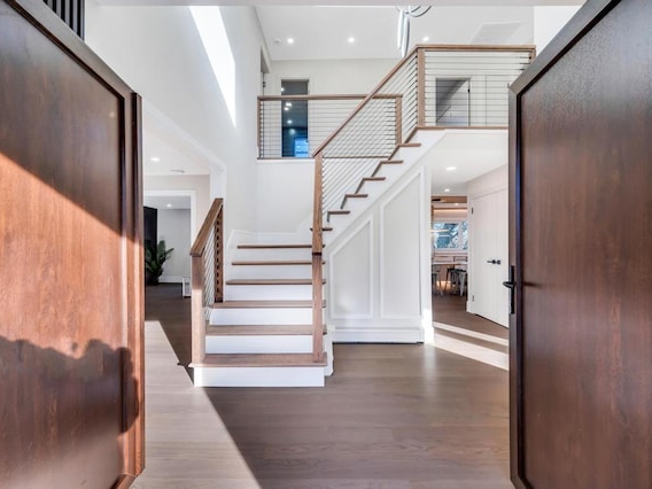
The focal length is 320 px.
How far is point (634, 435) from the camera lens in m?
0.89

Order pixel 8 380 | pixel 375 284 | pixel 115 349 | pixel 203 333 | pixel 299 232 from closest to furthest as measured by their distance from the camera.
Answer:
pixel 8 380 → pixel 115 349 → pixel 203 333 → pixel 375 284 → pixel 299 232

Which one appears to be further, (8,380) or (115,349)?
(115,349)

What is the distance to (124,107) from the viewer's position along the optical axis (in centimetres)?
151

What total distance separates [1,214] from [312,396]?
2127mm

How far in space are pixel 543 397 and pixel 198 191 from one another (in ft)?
17.2

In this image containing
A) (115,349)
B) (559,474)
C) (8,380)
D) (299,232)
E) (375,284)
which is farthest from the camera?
(299,232)

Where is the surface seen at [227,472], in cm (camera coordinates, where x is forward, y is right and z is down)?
(166, -51, 118)

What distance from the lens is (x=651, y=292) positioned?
2.76 ft

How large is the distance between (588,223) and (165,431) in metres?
2.43

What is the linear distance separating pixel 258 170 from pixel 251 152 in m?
0.37

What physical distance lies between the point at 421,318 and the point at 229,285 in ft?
7.41

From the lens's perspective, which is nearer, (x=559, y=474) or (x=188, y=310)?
(x=559, y=474)

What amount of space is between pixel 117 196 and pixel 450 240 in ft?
37.2

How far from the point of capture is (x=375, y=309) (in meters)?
3.84

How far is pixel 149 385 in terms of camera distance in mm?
2602

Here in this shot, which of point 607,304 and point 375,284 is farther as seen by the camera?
point 375,284

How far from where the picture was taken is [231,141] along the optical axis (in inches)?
148

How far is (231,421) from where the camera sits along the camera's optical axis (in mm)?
2100

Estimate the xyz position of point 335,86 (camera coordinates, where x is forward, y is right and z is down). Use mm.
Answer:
(7101, 206, -3482)

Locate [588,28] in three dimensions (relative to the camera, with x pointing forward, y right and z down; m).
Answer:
(1.04, 0.83, -0.69)

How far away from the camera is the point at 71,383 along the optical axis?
1158 millimetres

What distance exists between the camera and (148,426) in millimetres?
2049
